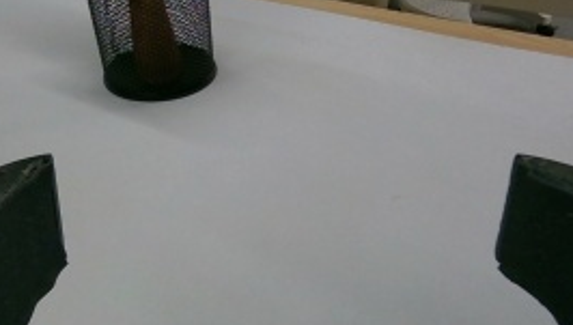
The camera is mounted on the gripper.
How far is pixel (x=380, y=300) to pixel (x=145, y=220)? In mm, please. 111 millimeters
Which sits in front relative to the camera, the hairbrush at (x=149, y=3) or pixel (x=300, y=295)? pixel (x=300, y=295)
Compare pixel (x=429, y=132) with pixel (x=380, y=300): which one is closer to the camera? pixel (x=380, y=300)
